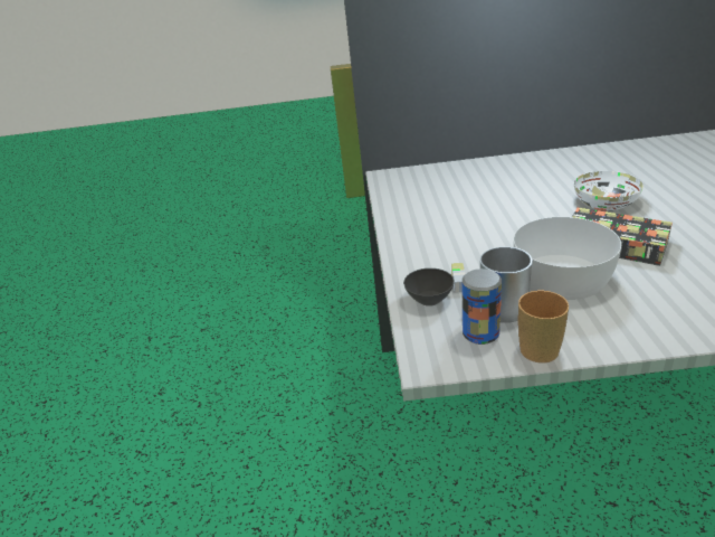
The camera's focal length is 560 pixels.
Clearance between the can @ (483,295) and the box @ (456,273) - 10.2cm
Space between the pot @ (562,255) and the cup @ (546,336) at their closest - 10.3cm
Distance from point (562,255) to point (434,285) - 29.7cm
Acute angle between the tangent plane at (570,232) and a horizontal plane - 83 degrees
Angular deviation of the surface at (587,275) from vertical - 4 degrees
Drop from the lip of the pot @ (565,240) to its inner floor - 8.3cm
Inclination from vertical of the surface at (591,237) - 8 degrees
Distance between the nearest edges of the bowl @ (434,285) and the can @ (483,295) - 6.2cm
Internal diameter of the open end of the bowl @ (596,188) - 15.1cm
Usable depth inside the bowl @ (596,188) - 5.0cm
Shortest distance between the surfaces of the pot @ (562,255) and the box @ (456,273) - 10.1cm
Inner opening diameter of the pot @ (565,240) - 19.5cm
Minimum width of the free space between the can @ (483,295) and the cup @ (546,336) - 3.4cm
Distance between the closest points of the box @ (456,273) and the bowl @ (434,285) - 1.0cm
